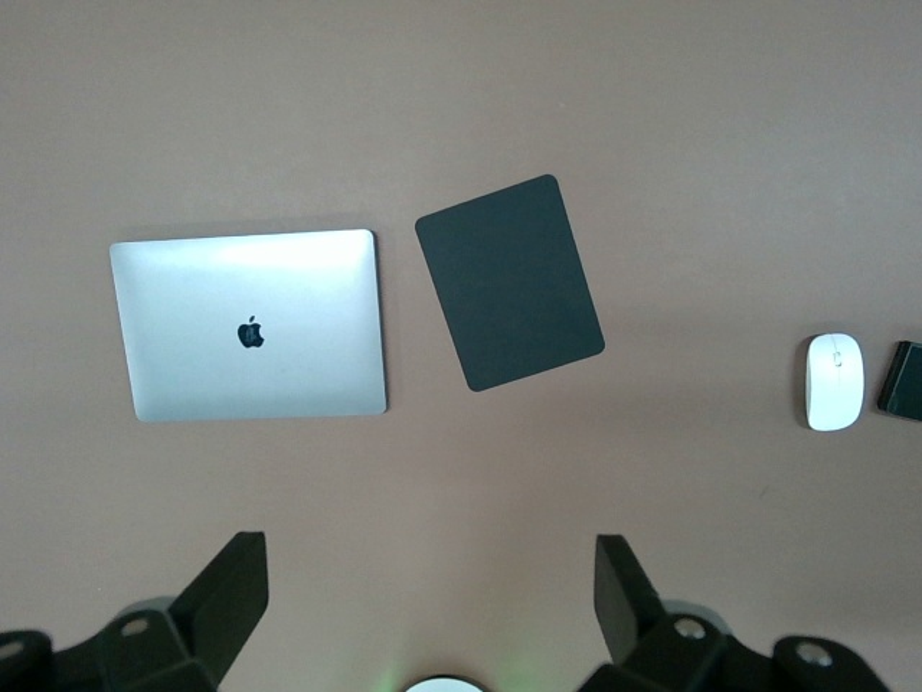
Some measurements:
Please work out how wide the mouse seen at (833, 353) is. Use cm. It measures about 6.2cm.
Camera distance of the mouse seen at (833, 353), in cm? I'd say 61.6cm.
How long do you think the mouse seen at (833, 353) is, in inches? Roughly 4.4in at its longest.
